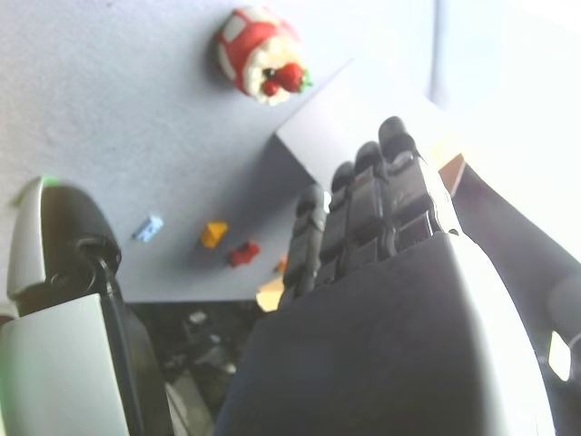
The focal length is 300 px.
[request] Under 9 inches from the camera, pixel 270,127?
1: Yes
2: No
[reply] 2: No
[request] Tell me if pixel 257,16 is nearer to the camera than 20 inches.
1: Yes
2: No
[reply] 1: Yes
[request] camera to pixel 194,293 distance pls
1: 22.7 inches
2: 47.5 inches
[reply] 1: 22.7 inches
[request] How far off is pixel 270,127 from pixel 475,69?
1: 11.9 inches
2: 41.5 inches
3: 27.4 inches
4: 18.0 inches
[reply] 1: 11.9 inches
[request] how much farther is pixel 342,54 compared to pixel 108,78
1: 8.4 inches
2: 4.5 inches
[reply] 2: 4.5 inches
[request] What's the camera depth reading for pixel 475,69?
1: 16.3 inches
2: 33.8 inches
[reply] 1: 16.3 inches
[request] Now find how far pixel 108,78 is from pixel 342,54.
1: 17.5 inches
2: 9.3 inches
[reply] 2: 9.3 inches
